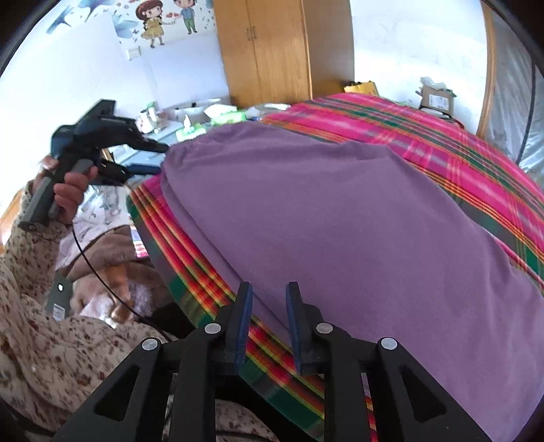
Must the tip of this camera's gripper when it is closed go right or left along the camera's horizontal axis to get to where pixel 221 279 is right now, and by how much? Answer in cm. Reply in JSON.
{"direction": "left", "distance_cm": 4.1}

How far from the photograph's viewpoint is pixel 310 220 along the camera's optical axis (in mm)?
175

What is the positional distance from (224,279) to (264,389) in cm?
8.6

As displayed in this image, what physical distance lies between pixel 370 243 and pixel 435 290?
66mm

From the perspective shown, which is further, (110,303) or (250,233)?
(110,303)

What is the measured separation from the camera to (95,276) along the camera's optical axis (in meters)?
0.463

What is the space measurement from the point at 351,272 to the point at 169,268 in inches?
6.06

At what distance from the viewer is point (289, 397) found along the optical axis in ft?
0.322

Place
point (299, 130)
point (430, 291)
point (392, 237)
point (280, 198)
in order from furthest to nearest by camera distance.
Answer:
point (299, 130) → point (280, 198) → point (392, 237) → point (430, 291)

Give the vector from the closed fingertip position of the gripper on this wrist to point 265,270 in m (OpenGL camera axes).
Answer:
(-0.006, 0.010, -0.021)

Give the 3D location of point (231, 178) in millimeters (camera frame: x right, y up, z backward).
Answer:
(-45, 62, -228)

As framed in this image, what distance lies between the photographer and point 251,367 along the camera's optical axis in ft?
0.376

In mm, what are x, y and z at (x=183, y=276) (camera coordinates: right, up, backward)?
(-76, -37, -167)

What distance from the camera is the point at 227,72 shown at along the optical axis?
125.2 centimetres

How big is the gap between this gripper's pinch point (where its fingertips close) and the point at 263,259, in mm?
32

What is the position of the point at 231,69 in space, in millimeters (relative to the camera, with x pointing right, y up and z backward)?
(-304, 1241, -1209)

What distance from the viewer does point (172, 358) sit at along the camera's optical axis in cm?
6.1

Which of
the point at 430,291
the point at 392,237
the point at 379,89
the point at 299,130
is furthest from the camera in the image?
the point at 379,89

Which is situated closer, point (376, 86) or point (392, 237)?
point (392, 237)

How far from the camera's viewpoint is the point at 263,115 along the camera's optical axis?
783mm

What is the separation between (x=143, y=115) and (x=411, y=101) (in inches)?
60.67

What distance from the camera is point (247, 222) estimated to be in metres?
0.181

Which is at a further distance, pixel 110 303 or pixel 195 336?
pixel 110 303

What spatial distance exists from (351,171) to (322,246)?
105mm

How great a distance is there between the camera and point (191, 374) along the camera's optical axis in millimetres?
51

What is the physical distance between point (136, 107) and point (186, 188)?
1.401 metres

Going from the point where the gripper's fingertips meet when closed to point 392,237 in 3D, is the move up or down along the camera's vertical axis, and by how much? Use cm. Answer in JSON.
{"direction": "up", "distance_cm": 3.4}
